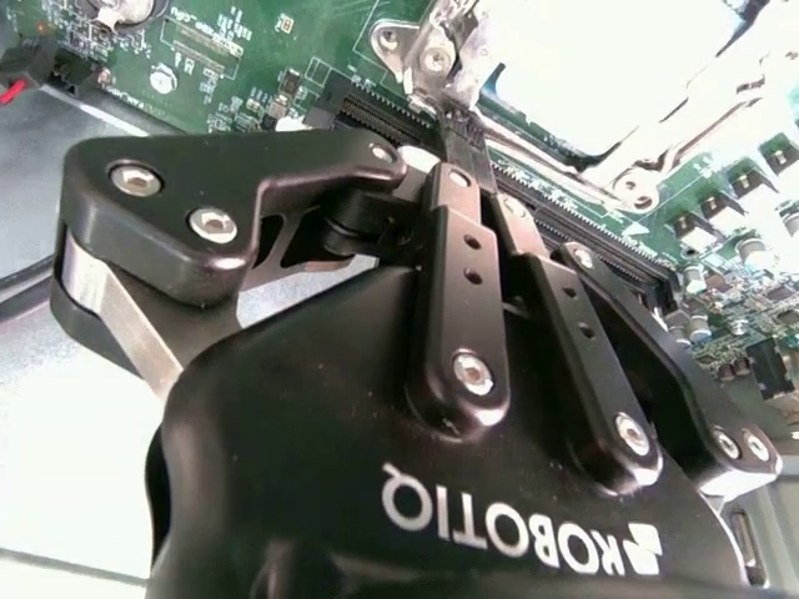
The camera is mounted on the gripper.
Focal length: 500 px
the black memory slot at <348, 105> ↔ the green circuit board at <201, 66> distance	0.045 m
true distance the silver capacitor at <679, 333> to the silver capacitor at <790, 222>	0.062 m
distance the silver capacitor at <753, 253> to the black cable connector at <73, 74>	0.217 m
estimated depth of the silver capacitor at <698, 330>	0.195 m
